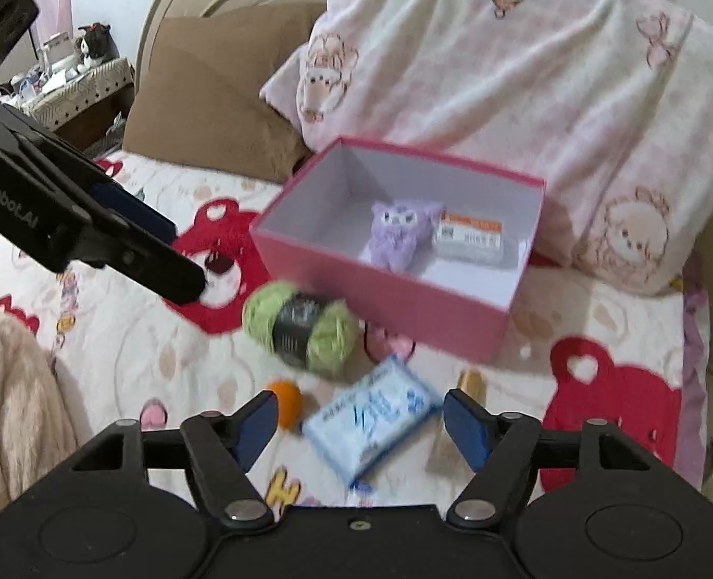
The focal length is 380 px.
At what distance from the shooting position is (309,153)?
600mm

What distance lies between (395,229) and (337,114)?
7.88 inches

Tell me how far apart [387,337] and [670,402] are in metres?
0.344

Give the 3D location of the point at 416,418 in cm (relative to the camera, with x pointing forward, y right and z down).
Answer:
(34.9, 5.7, 12.2)

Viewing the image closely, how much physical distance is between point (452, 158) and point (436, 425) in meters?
0.313

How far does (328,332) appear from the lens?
0.375 m

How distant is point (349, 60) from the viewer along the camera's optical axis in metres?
0.480

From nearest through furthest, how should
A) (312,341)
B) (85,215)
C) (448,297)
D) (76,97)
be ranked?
(85,215)
(448,297)
(312,341)
(76,97)

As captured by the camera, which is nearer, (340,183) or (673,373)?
(673,373)

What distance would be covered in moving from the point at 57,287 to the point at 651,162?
0.908 metres

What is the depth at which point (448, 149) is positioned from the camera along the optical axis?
491 millimetres

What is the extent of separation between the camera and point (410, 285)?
34.6 cm

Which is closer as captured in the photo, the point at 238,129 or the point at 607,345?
the point at 607,345

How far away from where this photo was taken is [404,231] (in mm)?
480

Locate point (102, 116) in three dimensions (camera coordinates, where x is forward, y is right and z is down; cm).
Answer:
(123.2, -103.9, -72.7)

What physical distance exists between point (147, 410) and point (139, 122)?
28.18 inches

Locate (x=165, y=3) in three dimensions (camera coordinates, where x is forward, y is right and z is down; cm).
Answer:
(76.1, -52.6, -80.3)

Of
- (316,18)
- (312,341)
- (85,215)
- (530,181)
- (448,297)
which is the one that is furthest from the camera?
(316,18)

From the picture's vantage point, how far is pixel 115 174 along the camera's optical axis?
75.6cm

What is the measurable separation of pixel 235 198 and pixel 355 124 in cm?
24.4

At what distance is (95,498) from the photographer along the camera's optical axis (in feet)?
0.161

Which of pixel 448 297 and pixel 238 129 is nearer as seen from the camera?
pixel 448 297

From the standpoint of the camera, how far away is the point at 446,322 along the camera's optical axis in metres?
0.361
